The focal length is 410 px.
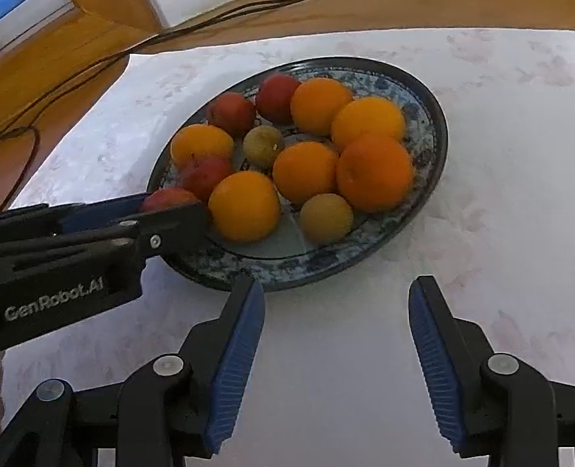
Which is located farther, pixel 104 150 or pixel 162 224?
pixel 104 150

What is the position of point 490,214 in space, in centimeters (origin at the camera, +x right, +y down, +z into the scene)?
(9.5, -0.7, 17.7)

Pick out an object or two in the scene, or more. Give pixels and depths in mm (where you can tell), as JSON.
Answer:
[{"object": "orange", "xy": [244, 206], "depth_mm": 191}, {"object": "red apple", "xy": [168, 198]}, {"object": "plate", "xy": [431, 147], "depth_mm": 193}]

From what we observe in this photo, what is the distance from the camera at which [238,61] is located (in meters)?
0.356

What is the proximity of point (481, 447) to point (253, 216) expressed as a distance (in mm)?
144

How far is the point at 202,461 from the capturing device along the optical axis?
0.156 meters

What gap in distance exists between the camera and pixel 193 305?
8.05 inches

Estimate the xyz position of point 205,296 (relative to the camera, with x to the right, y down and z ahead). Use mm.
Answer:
(-42, 33, 205)

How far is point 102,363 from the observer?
20.1 centimetres

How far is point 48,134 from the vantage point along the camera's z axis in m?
0.422

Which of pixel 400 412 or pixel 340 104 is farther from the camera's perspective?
pixel 340 104

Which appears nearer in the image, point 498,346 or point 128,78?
point 498,346

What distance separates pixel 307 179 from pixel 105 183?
0.186 m

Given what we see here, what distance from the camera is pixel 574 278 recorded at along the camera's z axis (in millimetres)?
143

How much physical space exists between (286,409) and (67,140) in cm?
35.2

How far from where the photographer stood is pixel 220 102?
24.5cm

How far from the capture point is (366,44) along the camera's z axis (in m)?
0.304

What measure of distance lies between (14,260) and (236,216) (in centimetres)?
10.7
